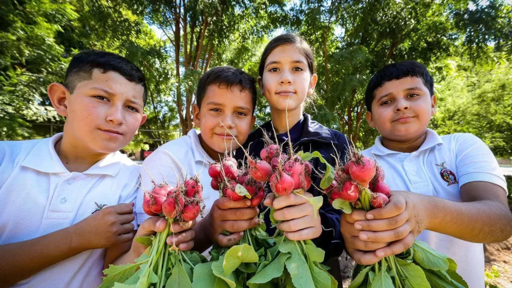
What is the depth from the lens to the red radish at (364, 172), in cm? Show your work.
Edge pixels: (364, 156), (364, 187)
Actual size across the view ~ 4.2 cm
Apparent size = 187 - 156 = 31 px
Focal length ~ 270 px
Distance = focal length * actual size / apparent size = 270 * 4.2 / 31 = 36.6 cm
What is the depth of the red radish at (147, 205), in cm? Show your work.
Edge pixels: (144, 192), (153, 216)
Actual size across the view ~ 3.8 cm
Apparent size = sqrt((153 - 144)**2 + (216 - 192)**2) = 26 px
Distance = focal length * actual size / apparent size = 270 * 3.8 / 26 = 39.5 cm
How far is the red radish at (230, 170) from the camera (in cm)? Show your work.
Edge pixels: (227, 157), (234, 180)
Actual size across the view ~ 3.8 cm
Apparent size = sqrt((234 - 227)**2 + (180 - 157)**2) = 24 px
Distance = focal length * actual size / apparent size = 270 * 3.8 / 24 = 42.8 cm
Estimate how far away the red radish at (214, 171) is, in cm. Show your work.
Edge pixels: (214, 163), (214, 178)
Actual size across the view ~ 2.6 cm
Apparent size = 178 - 163 = 15 px
Distance = focal length * actual size / apparent size = 270 * 2.6 / 15 = 46.8 cm
